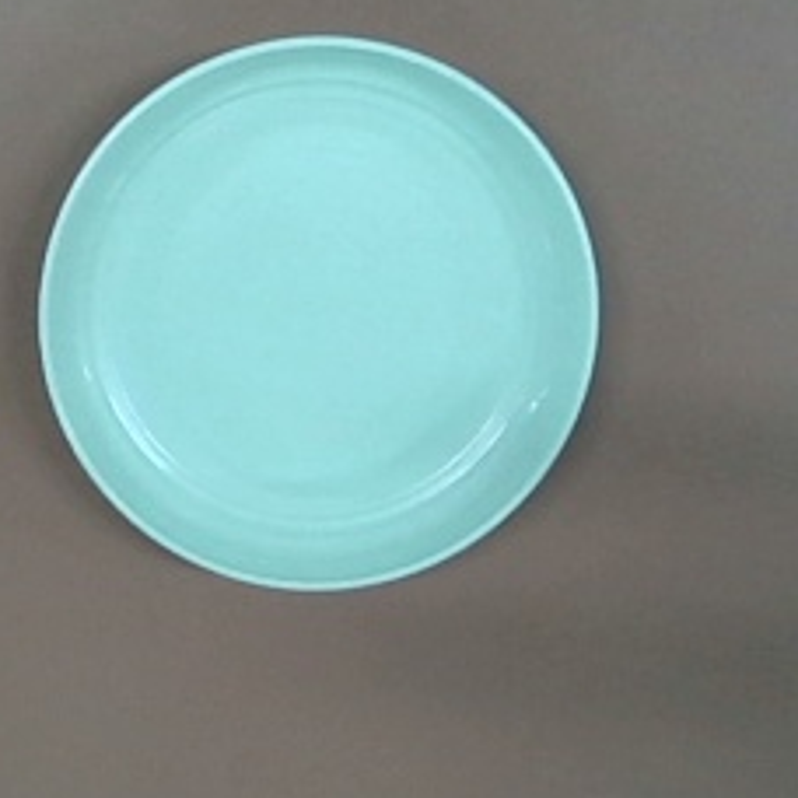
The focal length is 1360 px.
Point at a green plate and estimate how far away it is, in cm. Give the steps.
Position in the image: (323, 288)
Edges: (40, 313), (596, 313)
Size in pixels = 596 - 40 = 556 px
Physical size ≈ 19.8 cm
Distance from the camera = focal length * physical size / size in pixels = 1360 * 19.8 / 556 = 48.4 cm
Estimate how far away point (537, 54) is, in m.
0.48
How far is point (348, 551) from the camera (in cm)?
51.3
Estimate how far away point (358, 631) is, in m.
0.54
